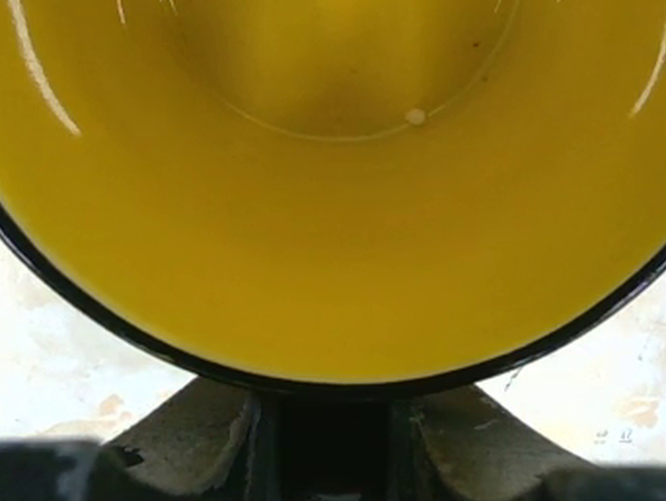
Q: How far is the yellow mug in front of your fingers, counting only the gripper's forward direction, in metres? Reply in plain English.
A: Around 0.042m forward.
